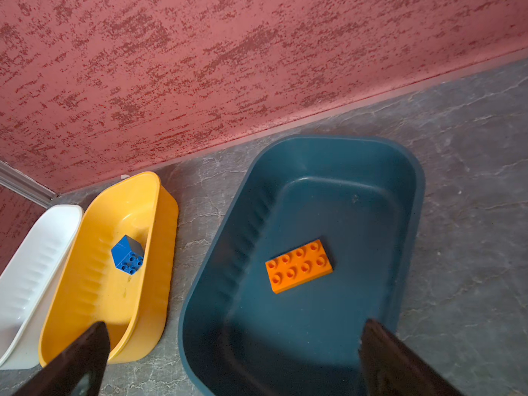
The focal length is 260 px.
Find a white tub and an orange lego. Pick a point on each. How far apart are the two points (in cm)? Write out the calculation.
White tub: pixel (3, 334), depth ≈ 44.5 cm
Orange lego: pixel (302, 265), depth ≈ 25.9 cm
Difference in the image plane ≈ 49.5 cm
Depth difference = 44.5 − 25.9 = 18.6 cm
Total distance = √(difference in the image plane² + depth difference²) = √(49.5² + 18.6²) = 52.9 cm
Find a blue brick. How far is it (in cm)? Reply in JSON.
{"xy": [127, 252], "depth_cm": 37.0}
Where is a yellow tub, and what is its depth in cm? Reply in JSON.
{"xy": [134, 209], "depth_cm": 45.8}
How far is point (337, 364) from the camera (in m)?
0.217
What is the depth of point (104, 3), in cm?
30.8
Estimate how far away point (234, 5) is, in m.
0.295
